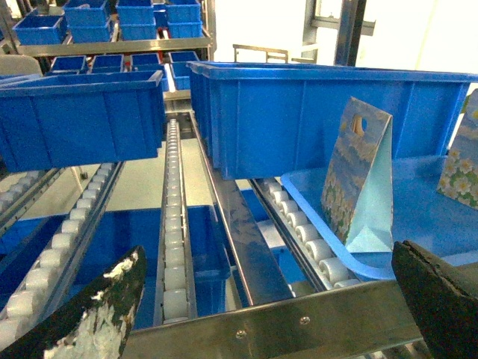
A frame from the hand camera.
The lateral correction needed for the rollers at (172,224) is to the left.
Depth-wise, along the approach, the rollers at (172,224) lies in front of the fingers by two hundred sixty-one millimetres.
